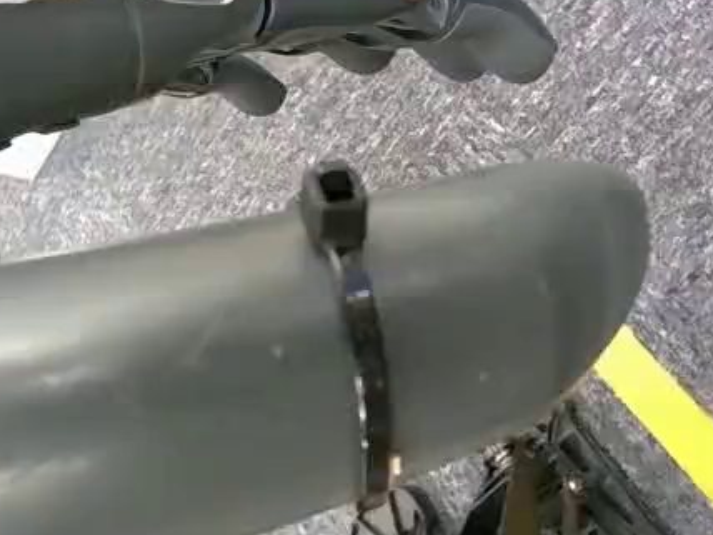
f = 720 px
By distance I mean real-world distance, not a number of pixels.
Euclidean the point at x=169, y=184–the point at x=493, y=119 - 48.8 cm
the point at x=169, y=184/the point at x=608, y=44 farther from lens - the point at x=169, y=184
camera-to-point at x=79, y=162 distance - 112.0 cm
the point at x=493, y=119 camera distance - 66.1 cm
the point at x=705, y=142 depth from viewpoint - 53.9 cm
